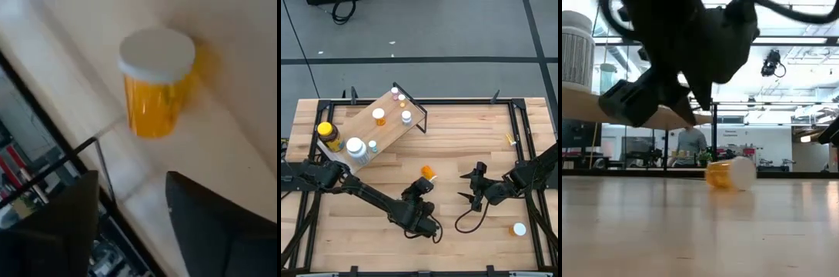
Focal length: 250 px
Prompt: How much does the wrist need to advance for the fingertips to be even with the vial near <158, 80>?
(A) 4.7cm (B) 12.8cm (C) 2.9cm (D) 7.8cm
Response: (A)

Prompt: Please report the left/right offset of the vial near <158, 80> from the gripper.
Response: right 1.5cm

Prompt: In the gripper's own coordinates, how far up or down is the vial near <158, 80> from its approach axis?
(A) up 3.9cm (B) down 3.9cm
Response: (A)

